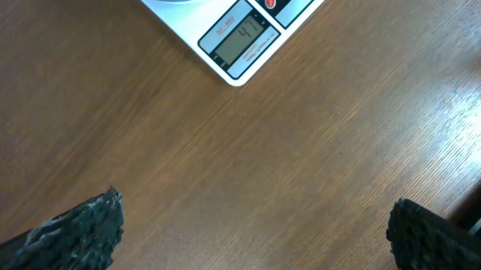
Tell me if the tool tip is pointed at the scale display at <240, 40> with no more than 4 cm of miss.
Yes.
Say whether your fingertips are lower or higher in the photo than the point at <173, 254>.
Higher.
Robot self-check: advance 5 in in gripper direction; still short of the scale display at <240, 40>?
Yes.
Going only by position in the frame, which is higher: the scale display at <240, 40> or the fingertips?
The scale display at <240, 40>.
